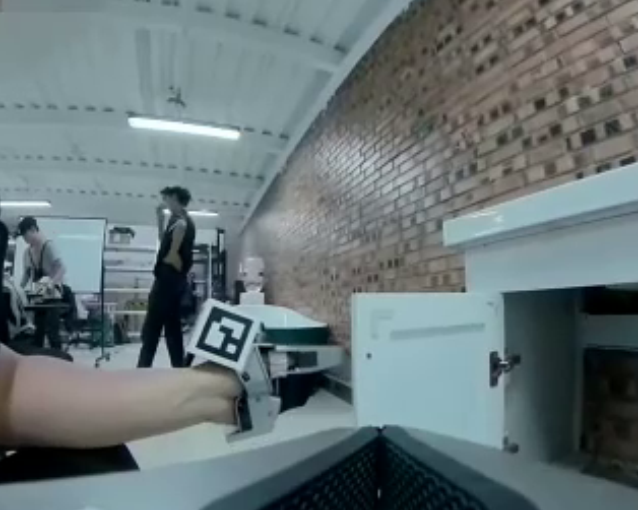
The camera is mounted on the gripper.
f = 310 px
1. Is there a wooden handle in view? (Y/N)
N
